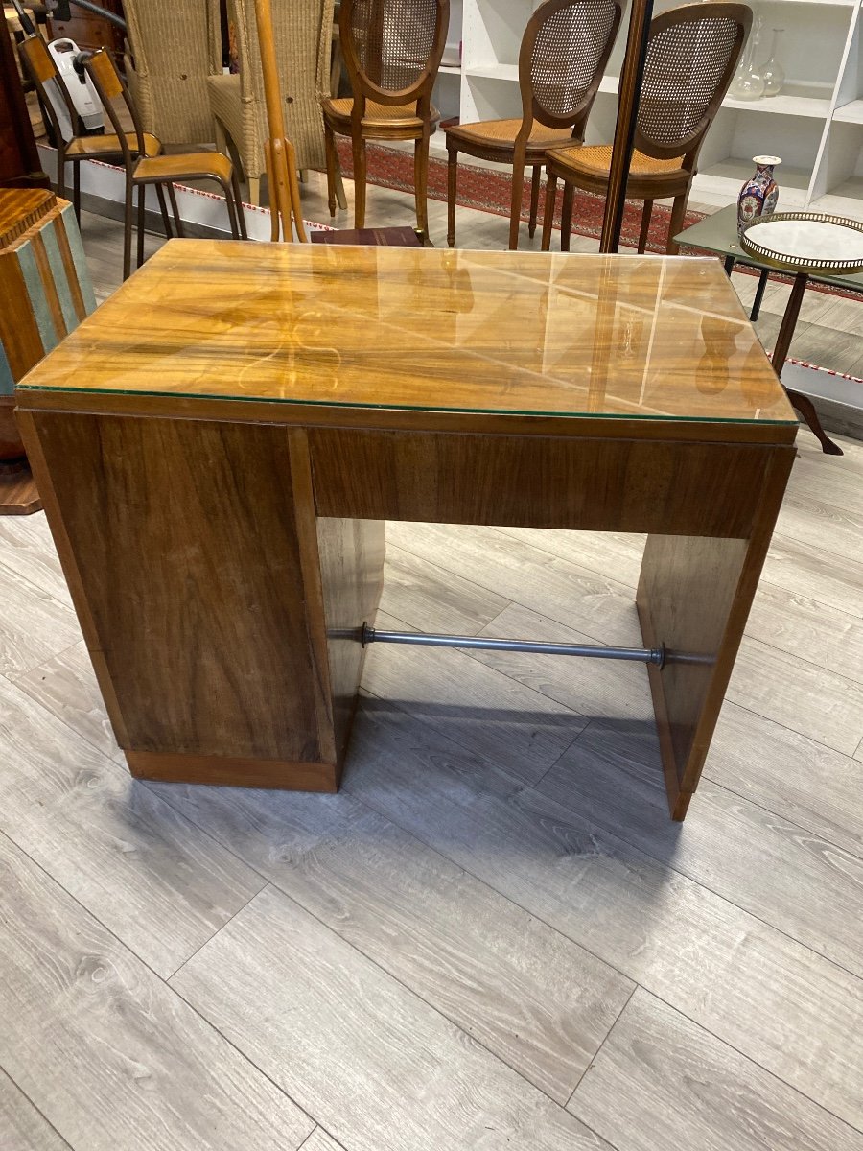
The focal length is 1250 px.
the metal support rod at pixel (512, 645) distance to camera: 216.6 centimetres
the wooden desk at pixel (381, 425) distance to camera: 165.7 centimetres
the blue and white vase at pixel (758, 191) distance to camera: 290.6 centimetres
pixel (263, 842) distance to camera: 199.9 centimetres
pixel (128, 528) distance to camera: 179.6 centimetres
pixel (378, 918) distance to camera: 188.8 centimetres
